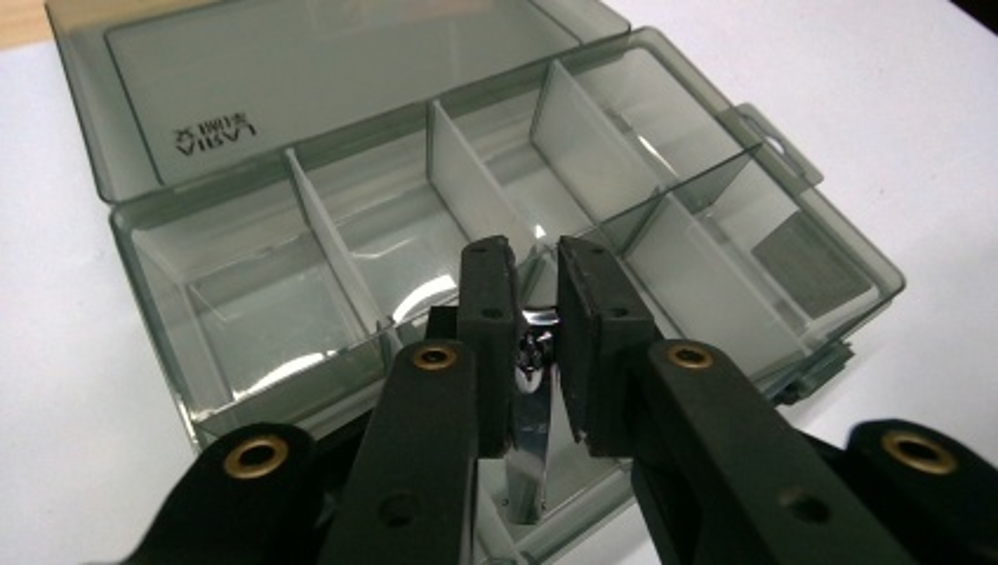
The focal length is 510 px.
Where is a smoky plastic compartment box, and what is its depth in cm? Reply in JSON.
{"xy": [328, 137], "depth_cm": 15.4}
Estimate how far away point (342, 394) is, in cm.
15.3
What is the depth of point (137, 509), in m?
0.14
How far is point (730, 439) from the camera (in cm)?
5.7
